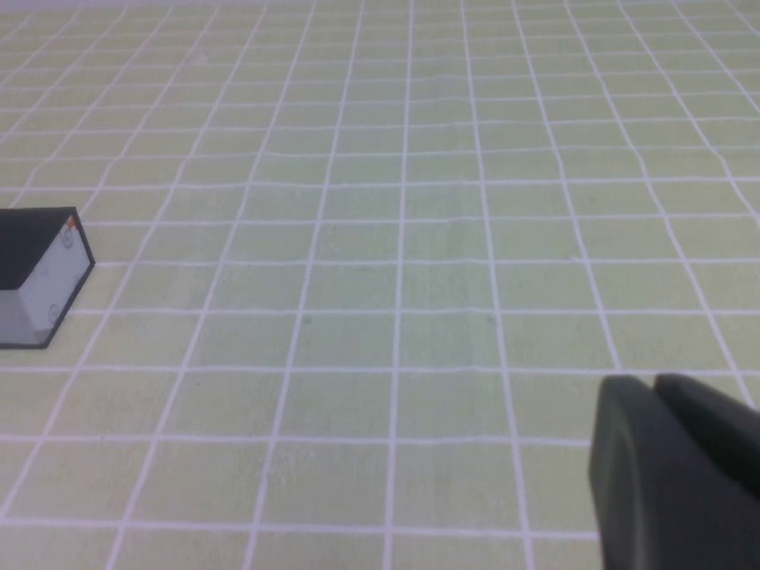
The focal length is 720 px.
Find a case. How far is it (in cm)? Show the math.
Pixel: (42, 279)
Endpoints: (47, 208), (47, 344)
Size in pixels = 344 − 208 = 136 px
Real size ≈ 6.9 cm
Distance from the camera = focal length × real size / size in pixels = 720 × 6.9 / 136 = 36.5 cm
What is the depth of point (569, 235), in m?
0.39
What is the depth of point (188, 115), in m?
0.52
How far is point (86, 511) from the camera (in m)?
0.28
